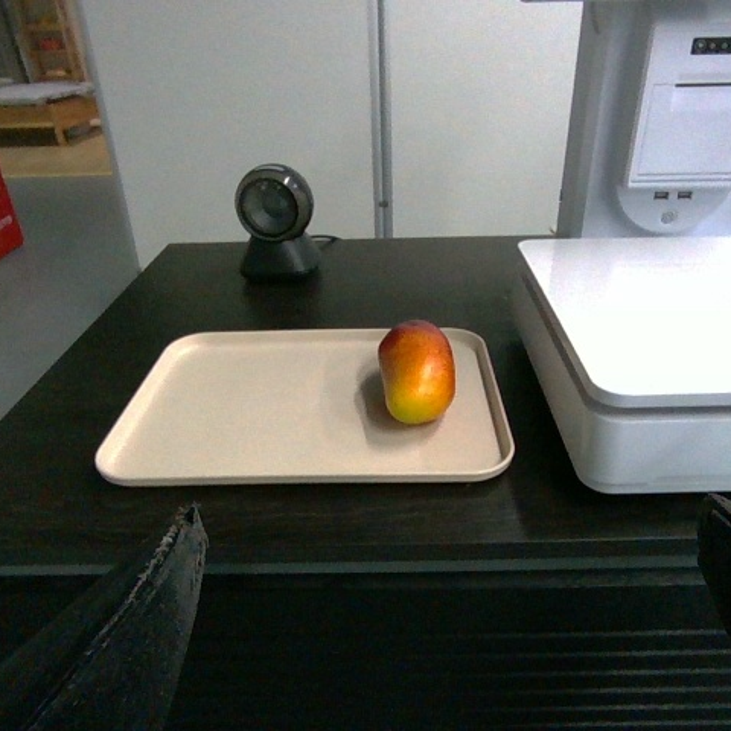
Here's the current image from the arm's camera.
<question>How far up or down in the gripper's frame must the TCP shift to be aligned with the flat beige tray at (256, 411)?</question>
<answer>down 209 millimetres</answer>
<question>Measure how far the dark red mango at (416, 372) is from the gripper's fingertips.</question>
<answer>about 358 millimetres</answer>
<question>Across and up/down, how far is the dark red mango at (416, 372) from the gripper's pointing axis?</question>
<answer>right 11 millimetres, then down 159 millimetres</answer>
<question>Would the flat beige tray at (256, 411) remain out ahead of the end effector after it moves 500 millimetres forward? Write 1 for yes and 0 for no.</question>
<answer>0</answer>
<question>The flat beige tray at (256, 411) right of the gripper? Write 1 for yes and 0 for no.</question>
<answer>0</answer>
